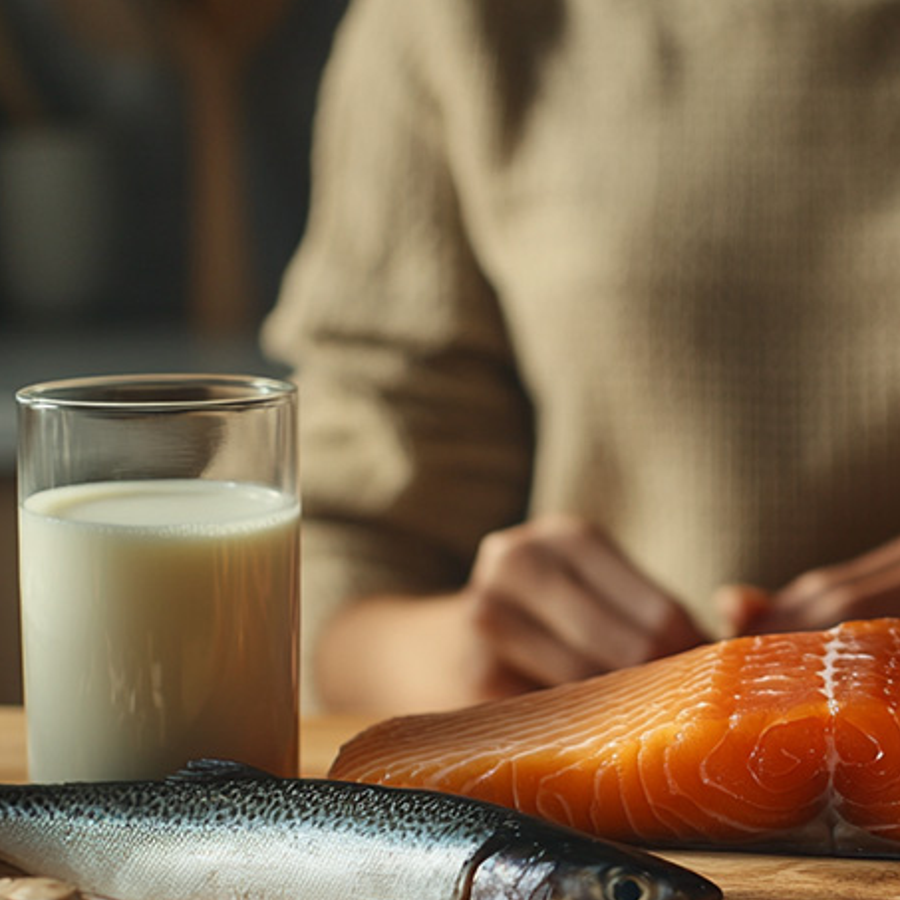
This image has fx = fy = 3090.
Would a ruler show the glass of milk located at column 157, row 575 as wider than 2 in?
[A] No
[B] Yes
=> [B] Yes
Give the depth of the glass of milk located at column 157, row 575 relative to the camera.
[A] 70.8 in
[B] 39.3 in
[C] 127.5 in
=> [B] 39.3 in
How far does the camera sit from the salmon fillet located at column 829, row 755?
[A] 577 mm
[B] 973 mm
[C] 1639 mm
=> [B] 973 mm
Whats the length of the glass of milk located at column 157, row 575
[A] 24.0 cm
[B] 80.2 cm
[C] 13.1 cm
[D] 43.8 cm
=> [C] 13.1 cm
